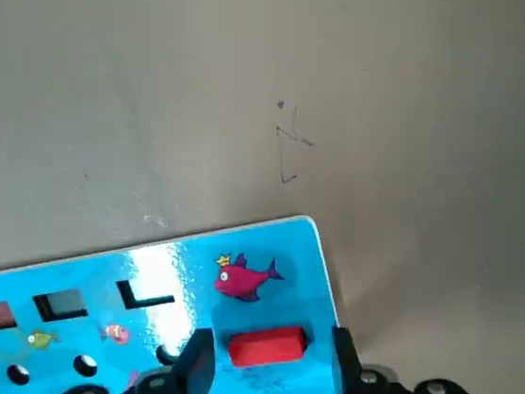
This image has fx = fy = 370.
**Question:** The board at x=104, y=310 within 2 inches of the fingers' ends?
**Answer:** no

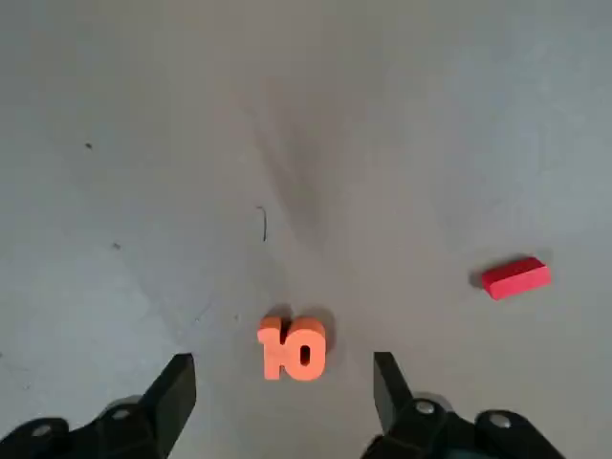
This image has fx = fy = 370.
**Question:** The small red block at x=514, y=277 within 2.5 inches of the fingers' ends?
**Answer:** no

